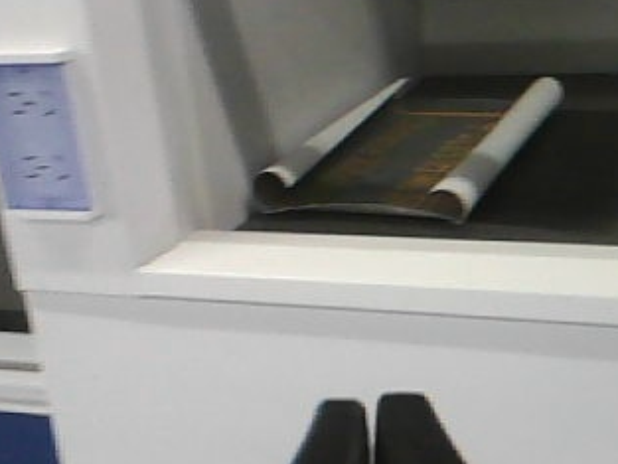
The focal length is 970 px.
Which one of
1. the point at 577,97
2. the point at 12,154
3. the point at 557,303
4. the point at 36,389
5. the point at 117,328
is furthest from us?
the point at 577,97

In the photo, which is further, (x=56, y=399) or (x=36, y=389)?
(x=36, y=389)

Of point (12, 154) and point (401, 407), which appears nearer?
point (401, 407)

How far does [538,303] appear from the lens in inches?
22.43

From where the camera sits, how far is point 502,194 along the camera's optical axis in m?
0.809

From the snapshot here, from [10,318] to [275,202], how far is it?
25.5 centimetres

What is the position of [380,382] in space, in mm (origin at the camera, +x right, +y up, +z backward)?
(47, -99, -640)

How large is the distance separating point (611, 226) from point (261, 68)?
309 millimetres

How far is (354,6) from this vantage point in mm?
1023

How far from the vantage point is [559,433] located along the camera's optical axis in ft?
1.985

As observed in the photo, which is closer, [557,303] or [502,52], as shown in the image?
[557,303]

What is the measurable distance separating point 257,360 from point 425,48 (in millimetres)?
726

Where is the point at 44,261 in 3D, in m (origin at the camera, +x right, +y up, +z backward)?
(-0.183, -0.020, -0.692)

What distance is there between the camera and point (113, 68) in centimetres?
62.2

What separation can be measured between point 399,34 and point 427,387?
25.47 inches

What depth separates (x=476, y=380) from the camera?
2.009 ft

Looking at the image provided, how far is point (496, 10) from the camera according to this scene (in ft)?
4.074

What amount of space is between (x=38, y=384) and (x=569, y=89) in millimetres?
687

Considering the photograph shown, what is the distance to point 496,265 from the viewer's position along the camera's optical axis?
60.4cm

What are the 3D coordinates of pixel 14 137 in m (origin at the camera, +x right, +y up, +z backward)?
(-0.190, 0.062, -0.648)

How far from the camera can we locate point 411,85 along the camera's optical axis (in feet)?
3.985

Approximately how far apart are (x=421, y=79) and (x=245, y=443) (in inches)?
26.92

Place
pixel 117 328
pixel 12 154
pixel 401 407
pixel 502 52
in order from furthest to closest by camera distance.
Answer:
pixel 502 52, pixel 117 328, pixel 12 154, pixel 401 407
